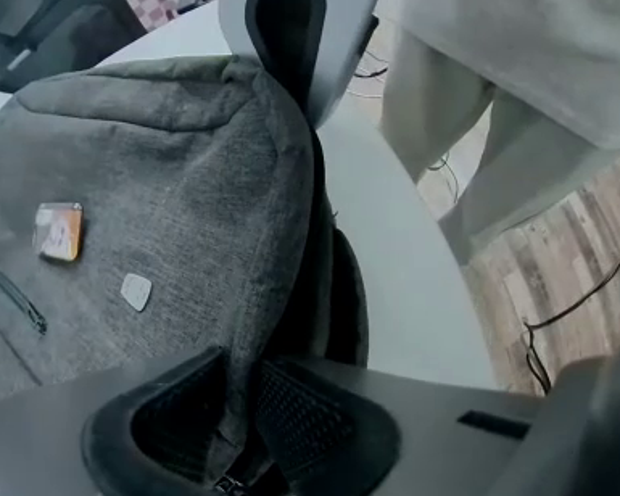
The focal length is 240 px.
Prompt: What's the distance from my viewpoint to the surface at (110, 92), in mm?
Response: 121mm

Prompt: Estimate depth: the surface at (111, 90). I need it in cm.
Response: 12.1cm

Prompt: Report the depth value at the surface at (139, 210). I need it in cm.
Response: 12.3cm

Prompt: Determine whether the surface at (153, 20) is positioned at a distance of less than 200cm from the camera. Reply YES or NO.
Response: YES

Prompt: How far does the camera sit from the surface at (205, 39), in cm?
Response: 24.8cm

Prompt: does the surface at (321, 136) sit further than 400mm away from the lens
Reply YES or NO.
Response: NO

